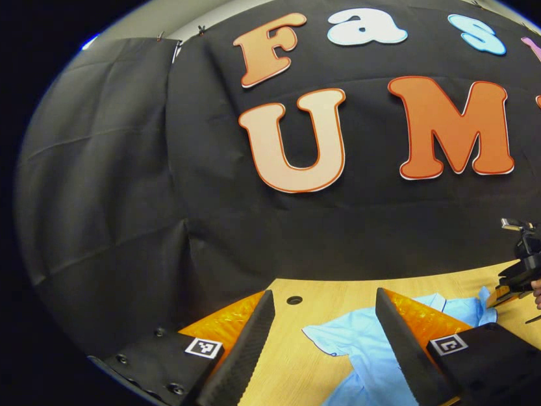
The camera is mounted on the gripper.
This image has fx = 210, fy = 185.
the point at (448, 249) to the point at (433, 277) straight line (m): 0.124
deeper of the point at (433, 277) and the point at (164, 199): point at (164, 199)
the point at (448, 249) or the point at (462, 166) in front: point at (462, 166)
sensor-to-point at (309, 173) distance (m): 0.616
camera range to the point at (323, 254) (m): 0.729
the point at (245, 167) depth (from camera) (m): 0.744
